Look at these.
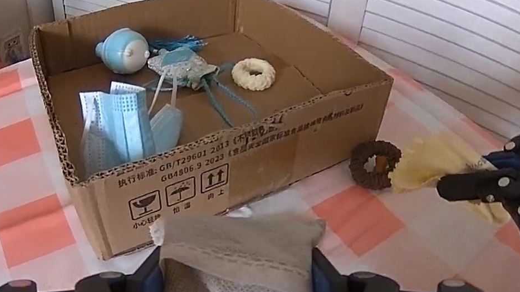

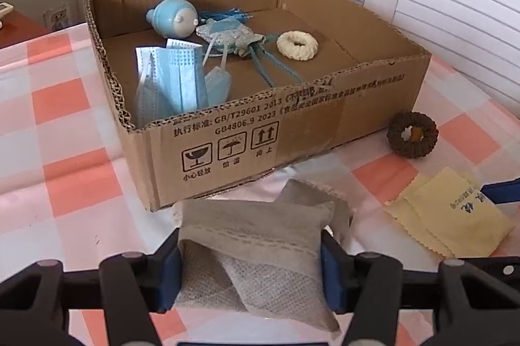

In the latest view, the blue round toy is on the left.
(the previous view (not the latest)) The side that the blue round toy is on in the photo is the left.
